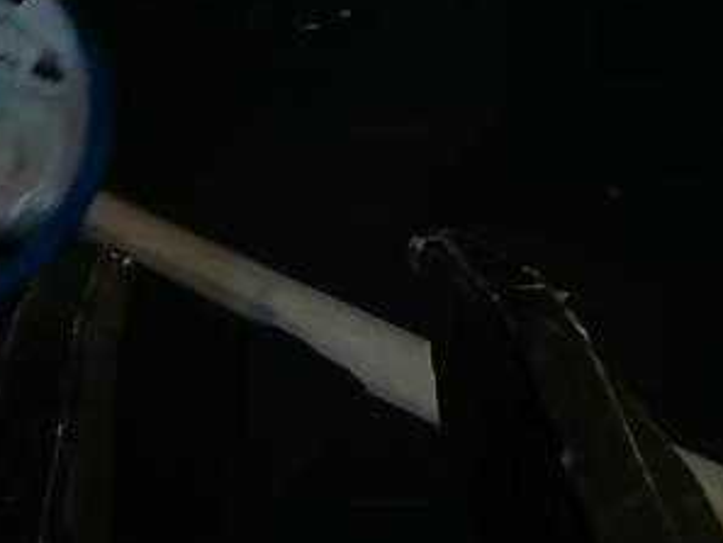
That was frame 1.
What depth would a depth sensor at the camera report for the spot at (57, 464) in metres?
0.073 m

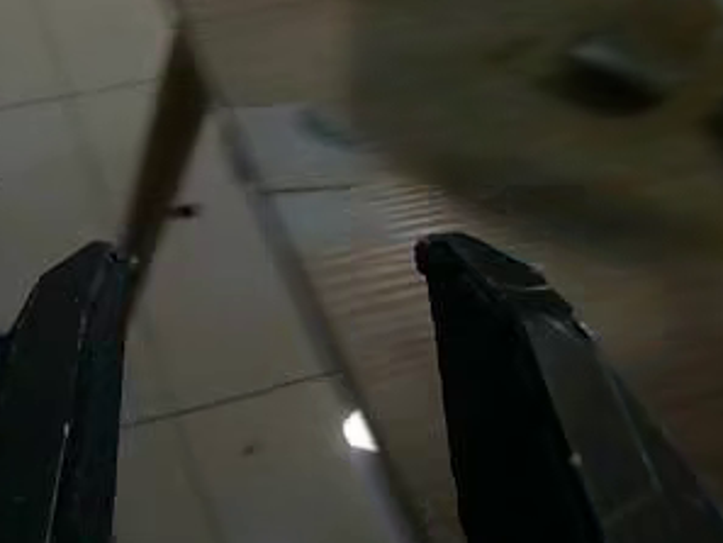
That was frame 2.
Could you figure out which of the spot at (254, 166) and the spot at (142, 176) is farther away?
the spot at (142, 176)

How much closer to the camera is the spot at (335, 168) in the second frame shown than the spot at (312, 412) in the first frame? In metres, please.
0.566 m

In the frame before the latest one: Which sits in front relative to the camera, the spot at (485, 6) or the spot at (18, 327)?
the spot at (18, 327)

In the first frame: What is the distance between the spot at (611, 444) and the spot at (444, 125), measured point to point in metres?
0.870 m

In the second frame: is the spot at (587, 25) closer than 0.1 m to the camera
no

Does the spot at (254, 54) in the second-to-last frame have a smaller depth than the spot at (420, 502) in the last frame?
no

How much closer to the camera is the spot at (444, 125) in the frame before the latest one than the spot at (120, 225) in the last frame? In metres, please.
0.196 m

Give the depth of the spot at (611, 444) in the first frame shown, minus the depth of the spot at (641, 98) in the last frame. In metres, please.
-0.219 m

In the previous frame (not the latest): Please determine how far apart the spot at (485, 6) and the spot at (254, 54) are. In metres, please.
0.232 m

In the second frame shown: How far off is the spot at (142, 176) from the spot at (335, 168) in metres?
0.603 m

